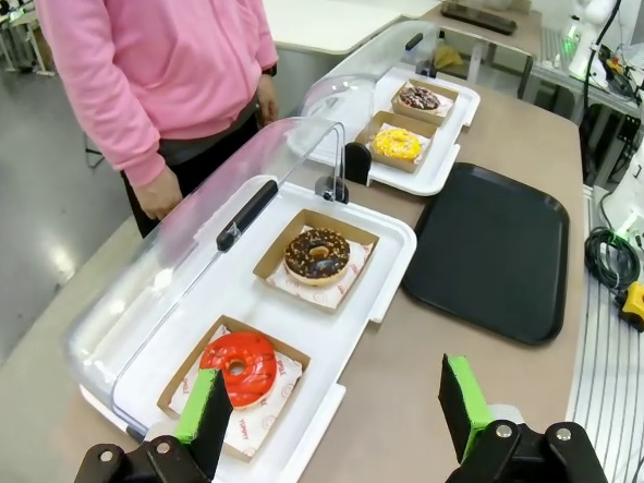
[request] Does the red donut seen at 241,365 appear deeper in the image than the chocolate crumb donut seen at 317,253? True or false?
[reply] False
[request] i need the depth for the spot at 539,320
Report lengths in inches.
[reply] 20.4 inches
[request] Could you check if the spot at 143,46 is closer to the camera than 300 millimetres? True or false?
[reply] False
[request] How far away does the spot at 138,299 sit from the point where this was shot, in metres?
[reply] 0.323 metres
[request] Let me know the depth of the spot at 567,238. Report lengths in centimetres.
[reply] 61.4 centimetres
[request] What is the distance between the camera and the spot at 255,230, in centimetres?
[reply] 61.6 centimetres
